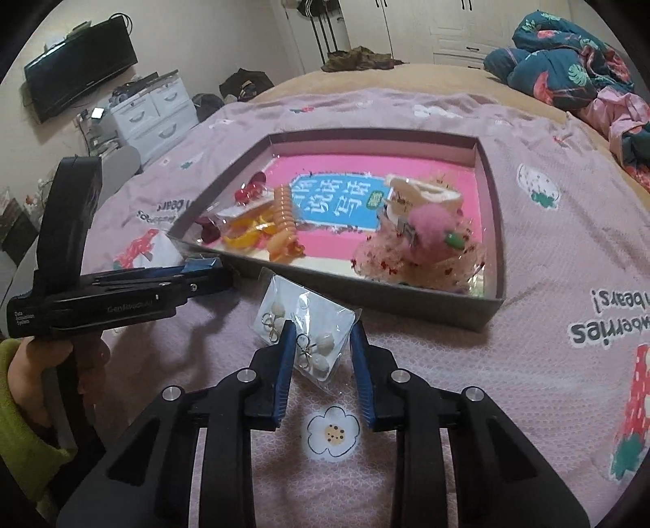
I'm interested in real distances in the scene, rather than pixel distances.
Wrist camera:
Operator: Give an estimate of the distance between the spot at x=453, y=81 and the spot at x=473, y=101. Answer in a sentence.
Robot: The distance from the spot at x=453, y=81 to the spot at x=473, y=101 is 0.460 m.
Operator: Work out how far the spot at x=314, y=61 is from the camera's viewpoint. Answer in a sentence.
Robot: The distance from the camera to the spot at x=314, y=61 comes out to 2.462 m.
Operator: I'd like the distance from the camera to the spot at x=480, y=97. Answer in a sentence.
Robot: The range from the camera to the spot at x=480, y=97 is 0.372 m.
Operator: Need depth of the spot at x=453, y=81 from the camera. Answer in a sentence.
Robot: The spot at x=453, y=81 sits 0.640 m from the camera.
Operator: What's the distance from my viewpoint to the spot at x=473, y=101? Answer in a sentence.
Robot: The spot at x=473, y=101 appears at a camera distance of 0.369 m.
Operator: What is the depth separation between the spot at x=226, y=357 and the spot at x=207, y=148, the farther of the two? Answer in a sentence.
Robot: The spot at x=207, y=148 is more remote from the camera than the spot at x=226, y=357 by 0.305 m.
